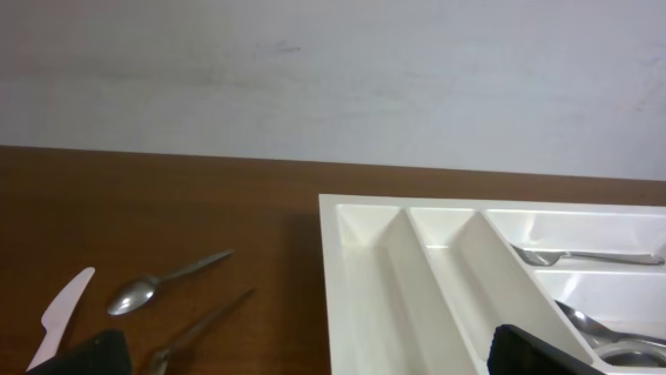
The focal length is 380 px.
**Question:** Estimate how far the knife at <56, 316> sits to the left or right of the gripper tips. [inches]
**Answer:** 8.4 inches to the left

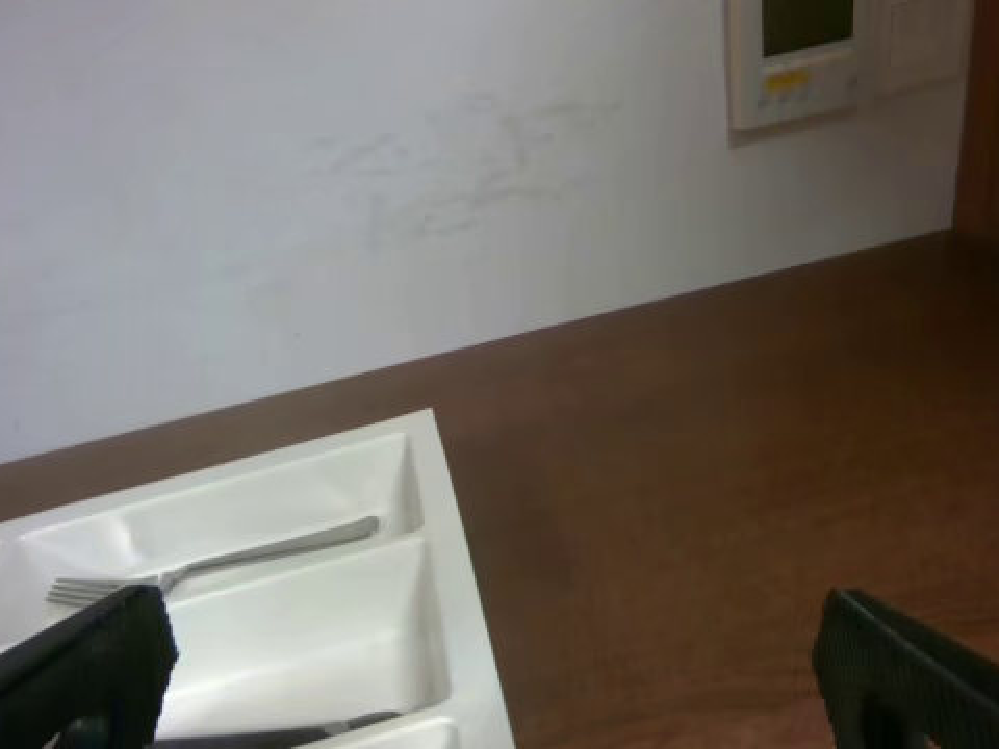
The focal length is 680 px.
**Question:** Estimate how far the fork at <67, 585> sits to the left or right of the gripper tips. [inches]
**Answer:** 10.2 inches to the left

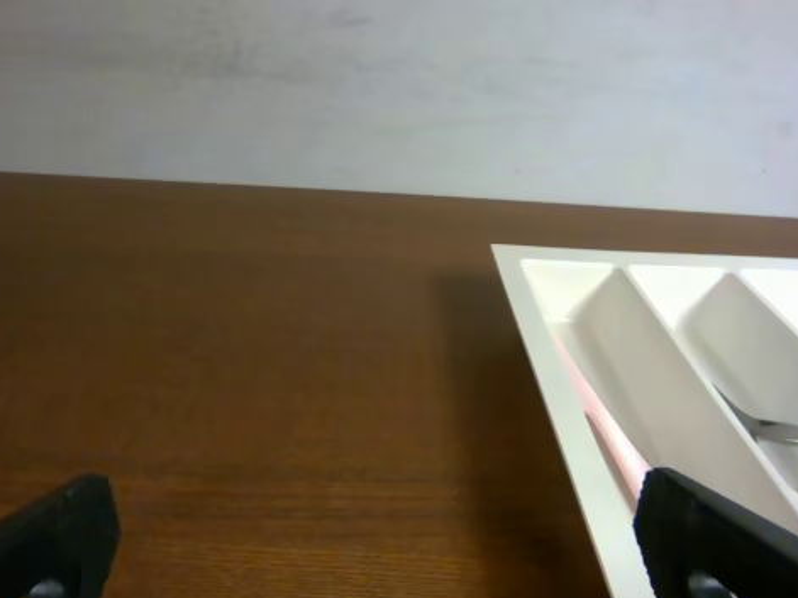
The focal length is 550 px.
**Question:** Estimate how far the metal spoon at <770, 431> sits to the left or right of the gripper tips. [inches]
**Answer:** 9.0 inches to the right

